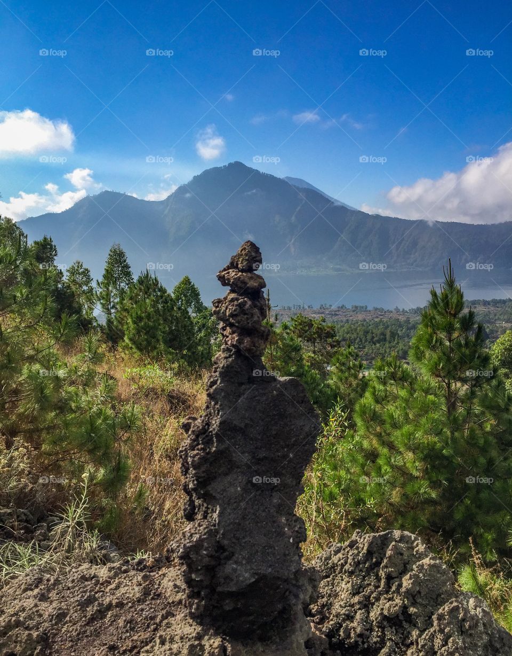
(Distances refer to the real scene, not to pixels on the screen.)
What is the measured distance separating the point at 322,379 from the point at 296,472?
955 centimetres

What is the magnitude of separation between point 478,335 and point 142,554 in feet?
14.6

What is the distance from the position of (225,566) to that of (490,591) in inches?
145

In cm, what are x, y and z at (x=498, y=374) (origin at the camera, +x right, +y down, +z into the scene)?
(316, 60, 547)

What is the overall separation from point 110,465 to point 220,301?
2409 millimetres

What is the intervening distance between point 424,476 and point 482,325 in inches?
78.3

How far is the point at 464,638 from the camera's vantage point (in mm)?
1732

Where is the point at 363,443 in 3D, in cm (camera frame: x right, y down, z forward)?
(144, 154, 566)

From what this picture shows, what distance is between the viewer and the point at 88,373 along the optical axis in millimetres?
4539

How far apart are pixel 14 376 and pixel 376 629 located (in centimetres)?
358

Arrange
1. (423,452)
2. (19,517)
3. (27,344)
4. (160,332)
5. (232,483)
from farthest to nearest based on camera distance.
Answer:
(160,332), (423,452), (27,344), (19,517), (232,483)

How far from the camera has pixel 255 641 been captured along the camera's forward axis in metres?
1.70

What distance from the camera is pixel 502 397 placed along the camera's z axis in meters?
5.46

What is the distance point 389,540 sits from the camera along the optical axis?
214 centimetres

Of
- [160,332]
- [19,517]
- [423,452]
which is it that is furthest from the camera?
[160,332]

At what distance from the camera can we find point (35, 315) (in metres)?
3.96

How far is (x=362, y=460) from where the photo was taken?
5414 millimetres

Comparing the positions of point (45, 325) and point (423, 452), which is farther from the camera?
point (423, 452)

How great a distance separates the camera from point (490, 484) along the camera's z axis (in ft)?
16.3

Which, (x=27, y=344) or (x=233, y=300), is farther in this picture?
(x=27, y=344)

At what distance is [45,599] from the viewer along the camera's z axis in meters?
2.00

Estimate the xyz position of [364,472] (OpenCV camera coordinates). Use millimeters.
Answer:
(1382, 1837, 5363)

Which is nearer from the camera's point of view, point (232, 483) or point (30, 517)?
point (232, 483)
